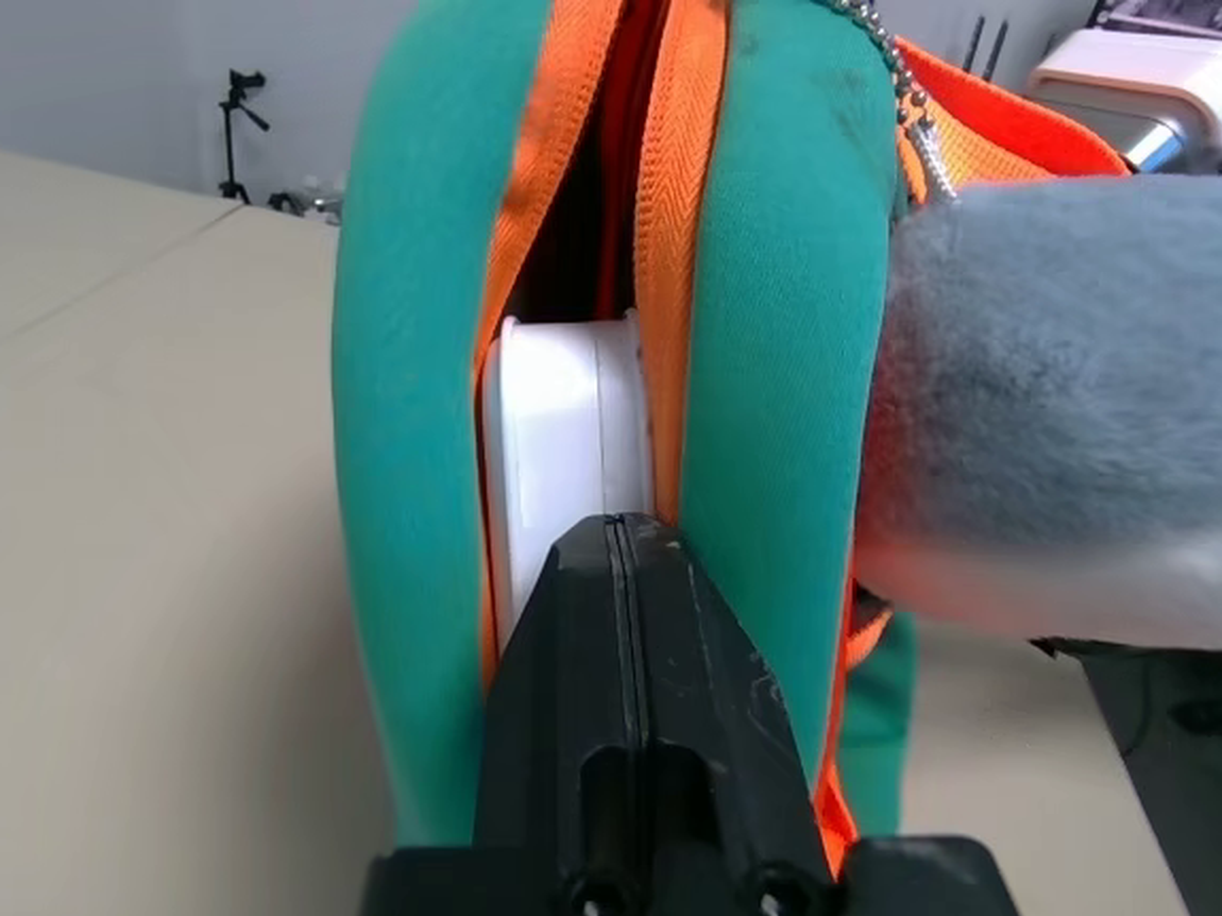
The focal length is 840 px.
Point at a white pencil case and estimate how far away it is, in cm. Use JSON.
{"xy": [562, 428], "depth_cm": 12.3}
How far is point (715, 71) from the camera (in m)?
0.118
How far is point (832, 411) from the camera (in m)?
0.111
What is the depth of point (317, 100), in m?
2.271
